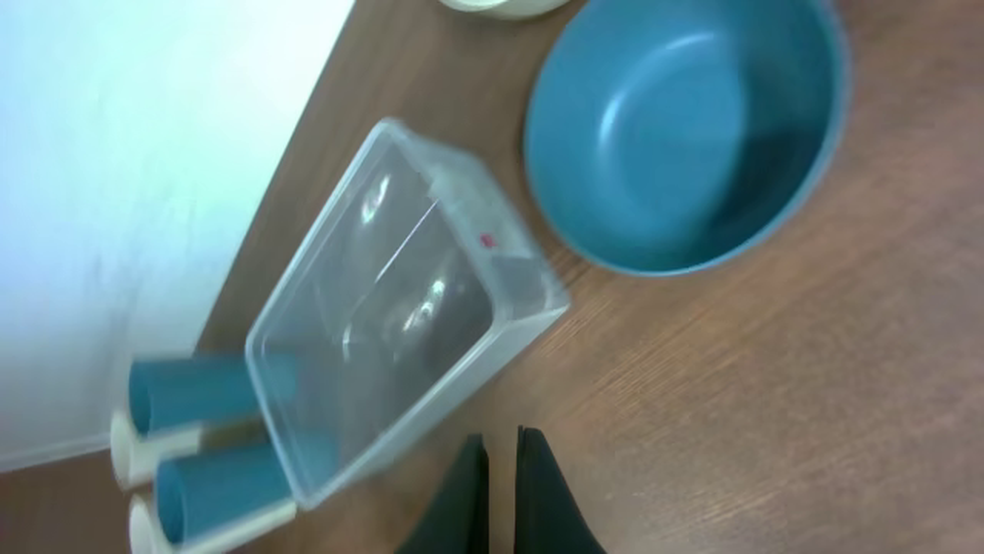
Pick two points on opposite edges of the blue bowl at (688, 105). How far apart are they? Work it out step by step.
True span ~ 17.6 cm
Edges: (525, 137), (838, 137)
Apparent span = 838 - 525 = 313 px
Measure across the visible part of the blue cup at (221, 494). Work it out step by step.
True span ~ 7.1 cm
Edges: (211, 453), (229, 523)
Apparent span = sqrt((229 - 211)**2 + (523 - 453)**2) = 72 px
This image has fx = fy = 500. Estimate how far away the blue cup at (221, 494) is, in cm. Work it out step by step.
Distance from the camera = focal length * true span / apparent span = 500 * 7.1 / 72 = 49.3 cm
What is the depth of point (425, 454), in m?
0.492
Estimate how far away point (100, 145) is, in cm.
53.9
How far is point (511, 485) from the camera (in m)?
0.421
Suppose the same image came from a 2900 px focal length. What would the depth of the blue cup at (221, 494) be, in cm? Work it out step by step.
Distance from the camera = focal length * true span / apparent span = 2900 * 7.1 / 72 = 286.0 cm
